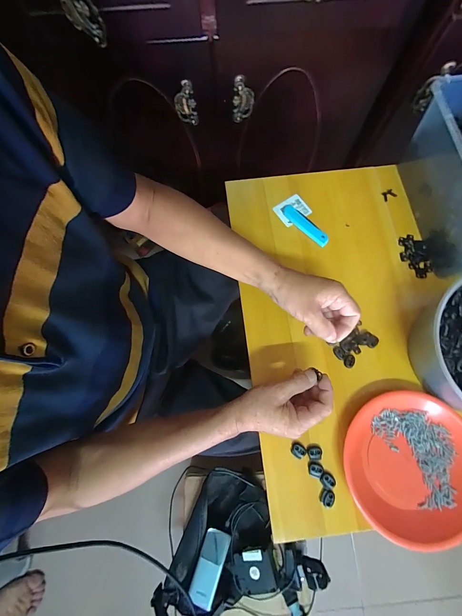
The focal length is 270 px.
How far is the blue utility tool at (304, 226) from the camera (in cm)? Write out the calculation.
Opposite edges: (283, 207), (327, 243)
Physical size across the view ≈ 10.3 cm
Apparent size = √((327 - 283)² + (243 - 207)²) = 57 px
Depth = focal length × physical size / apparent size = 270 × 10.3 / 57 = 48.8 cm
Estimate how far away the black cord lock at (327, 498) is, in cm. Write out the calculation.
Opposite edges: (327, 489), (327, 508)
Physical size across the view ≈ 2.7 cm
Apparent size = 508 - 489 = 19 px
Depth = focal length × physical size / apparent size = 270 × 2.7 / 19 = 38.4 cm
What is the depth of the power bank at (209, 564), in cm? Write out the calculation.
Opposite edges: (220, 530), (197, 607)
Physical size across the view ≈ 16.4 cm
Apparent size = √((220 - 197)² + (607 - 530)²) = 80 px
Depth = focal length × physical size / apparent size = 270 × 16.4 / 80 = 55.4 cm
